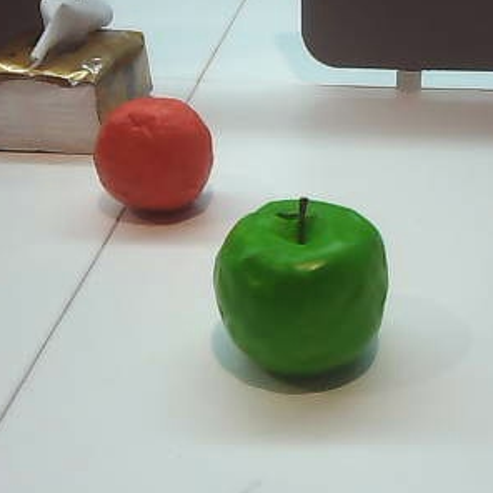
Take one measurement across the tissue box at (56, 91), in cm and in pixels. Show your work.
Actual size ≈ 7.1 cm
Edges: (54, 55), (61, 152)
Apparent size = √((61 - 54)² + (152 - 55)²) = 97 px
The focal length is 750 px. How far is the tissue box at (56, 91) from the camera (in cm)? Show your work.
Distance from the camera = focal length × actual size / apparent size = 750 × 7.1 / 97 = 54.9 cm
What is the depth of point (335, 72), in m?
0.754
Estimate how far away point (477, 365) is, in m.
0.361
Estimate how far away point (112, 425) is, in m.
0.324
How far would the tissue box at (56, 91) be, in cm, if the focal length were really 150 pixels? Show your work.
Distance from the camera = focal length × actual size / apparent size = 150 × 7.1 / 97 = 11.0 cm
